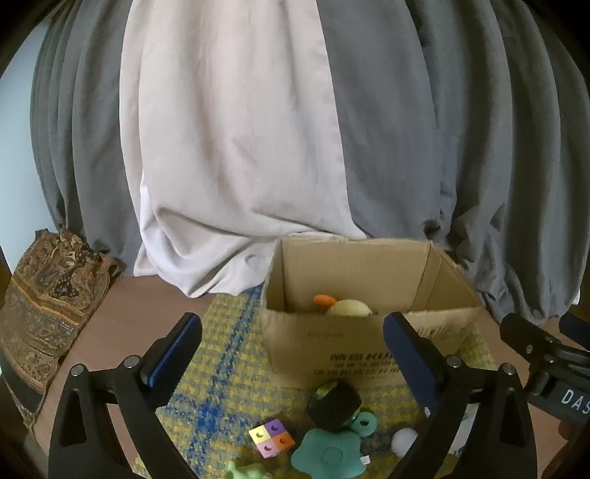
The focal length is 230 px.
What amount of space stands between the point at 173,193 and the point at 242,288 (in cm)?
22.5

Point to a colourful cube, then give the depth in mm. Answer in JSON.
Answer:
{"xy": [270, 436], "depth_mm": 191}

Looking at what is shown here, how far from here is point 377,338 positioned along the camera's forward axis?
0.191 metres

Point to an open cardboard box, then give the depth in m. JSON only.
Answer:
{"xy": [332, 350], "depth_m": 0.205}

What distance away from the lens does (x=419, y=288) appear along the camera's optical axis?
0.329 meters

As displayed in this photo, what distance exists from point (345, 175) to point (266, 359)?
0.371m

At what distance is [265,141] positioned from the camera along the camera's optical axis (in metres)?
0.341

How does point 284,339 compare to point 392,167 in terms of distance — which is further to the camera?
point 392,167

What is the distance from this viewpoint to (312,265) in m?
0.329

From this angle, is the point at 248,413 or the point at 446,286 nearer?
the point at 248,413

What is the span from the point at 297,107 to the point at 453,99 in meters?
0.314

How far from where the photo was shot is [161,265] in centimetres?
37.5

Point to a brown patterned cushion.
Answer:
(44, 301)

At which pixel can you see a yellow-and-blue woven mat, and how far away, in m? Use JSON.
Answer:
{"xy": [221, 368], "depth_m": 0.293}

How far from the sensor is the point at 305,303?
0.364m

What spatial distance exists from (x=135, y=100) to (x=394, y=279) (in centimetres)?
60.8

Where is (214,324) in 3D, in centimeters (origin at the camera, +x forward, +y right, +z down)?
(37.0, -13.9, 13.1)

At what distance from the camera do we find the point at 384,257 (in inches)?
12.31

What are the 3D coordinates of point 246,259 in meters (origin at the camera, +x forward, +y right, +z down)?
(0.452, -0.093, 0.020)

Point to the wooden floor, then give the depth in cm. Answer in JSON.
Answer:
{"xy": [128, 314], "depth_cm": 38.4}

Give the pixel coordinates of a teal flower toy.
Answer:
(326, 455)

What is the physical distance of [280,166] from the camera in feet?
1.201
